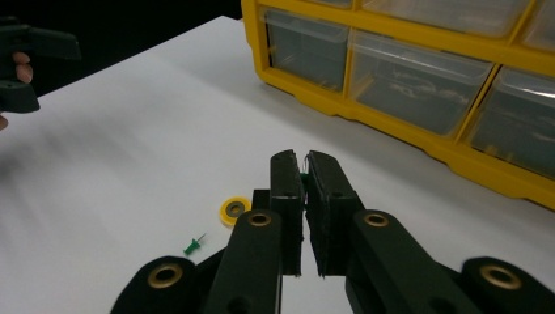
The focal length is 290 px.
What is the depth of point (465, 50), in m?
0.21
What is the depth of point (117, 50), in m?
1.11
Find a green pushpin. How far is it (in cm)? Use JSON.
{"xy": [193, 245], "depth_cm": 23.7}
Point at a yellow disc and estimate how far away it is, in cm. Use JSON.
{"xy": [236, 206], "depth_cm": 25.8}
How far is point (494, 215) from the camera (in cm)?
23.4
